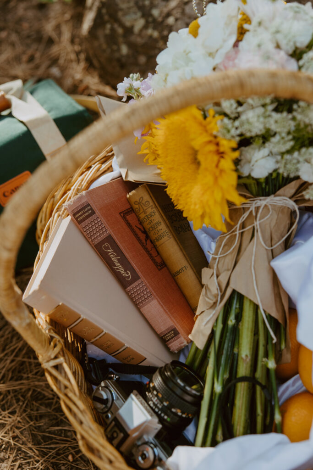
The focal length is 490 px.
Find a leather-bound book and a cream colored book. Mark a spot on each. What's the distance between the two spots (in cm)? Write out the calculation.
Leather-bound book: pixel (134, 260), depth ≈ 54.9 cm
Cream colored book: pixel (92, 299), depth ≈ 52.6 cm
Gap in the image plane ≈ 6.1 cm
Depth gap = 54.9 - 52.6 = 2.3 cm
Straight-line distance = sqrt(gap in the image plane^2 + depth gap^2) = sqrt(6.1^2 + 2.3^2) = 6.5 cm
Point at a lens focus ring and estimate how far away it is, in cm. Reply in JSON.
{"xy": [170, 395], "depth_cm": 46.1}
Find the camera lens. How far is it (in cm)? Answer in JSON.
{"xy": [175, 394], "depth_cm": 46.1}
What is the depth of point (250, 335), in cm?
47.5
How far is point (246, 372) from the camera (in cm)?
47.1
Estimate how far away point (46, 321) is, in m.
0.513
